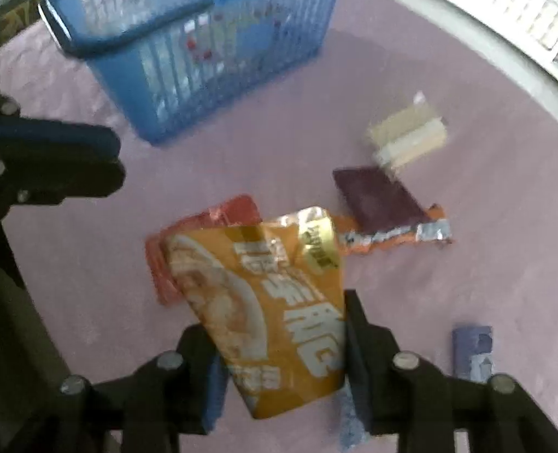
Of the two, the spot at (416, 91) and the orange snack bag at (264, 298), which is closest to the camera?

Weighing the spot at (416, 91) against the orange snack bag at (264, 298) for camera distance, the nearer is the orange snack bag at (264, 298).

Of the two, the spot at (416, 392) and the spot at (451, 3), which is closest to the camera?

Weighing the spot at (416, 392) against the spot at (451, 3) for camera distance, the nearer is the spot at (416, 392).

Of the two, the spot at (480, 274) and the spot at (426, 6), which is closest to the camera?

Weighing the spot at (480, 274) against the spot at (426, 6) for camera distance, the nearer is the spot at (480, 274).

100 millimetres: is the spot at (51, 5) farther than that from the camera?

yes

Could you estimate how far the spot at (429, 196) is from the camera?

From where the picture was taken, the spot at (429, 196) is about 267 millimetres away.

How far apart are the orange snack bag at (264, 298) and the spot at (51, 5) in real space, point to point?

The Euclidean distance from the orange snack bag at (264, 298) to the spot at (51, 5) measures 278 millimetres.

